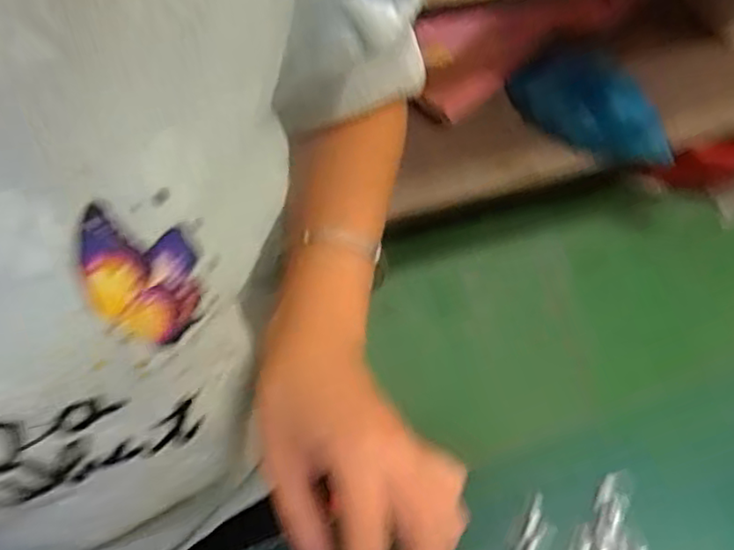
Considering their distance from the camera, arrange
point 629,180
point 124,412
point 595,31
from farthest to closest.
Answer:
point 629,180, point 595,31, point 124,412

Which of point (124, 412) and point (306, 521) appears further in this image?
point (306, 521)

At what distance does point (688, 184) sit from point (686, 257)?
217 mm

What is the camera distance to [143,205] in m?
0.204

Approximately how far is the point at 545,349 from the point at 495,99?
0.484 metres

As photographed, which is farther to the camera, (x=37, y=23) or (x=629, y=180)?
(x=629, y=180)

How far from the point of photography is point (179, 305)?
8.77 inches

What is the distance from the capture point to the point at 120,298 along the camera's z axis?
0.208m

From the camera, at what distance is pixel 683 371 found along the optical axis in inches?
47.70

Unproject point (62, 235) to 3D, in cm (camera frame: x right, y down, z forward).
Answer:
(-8.8, -1.1, 19.5)

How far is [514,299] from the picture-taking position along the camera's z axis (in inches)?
49.13

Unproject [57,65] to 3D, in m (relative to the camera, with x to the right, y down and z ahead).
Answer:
(-0.084, -0.057, 0.186)

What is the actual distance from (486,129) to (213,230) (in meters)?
1.088

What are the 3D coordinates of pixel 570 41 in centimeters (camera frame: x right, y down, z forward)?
(38.1, -43.5, 124.1)

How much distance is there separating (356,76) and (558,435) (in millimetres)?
962

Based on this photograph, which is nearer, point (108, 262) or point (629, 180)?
point (108, 262)

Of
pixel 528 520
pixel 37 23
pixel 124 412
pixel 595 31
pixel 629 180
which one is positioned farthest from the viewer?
pixel 629 180

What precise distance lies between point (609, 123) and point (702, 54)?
0.349 metres

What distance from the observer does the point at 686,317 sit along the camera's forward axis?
1249mm

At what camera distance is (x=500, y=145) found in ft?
3.996

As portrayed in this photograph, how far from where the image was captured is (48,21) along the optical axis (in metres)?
0.183

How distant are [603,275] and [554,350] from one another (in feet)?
0.625

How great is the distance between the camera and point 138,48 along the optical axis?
0.198 m
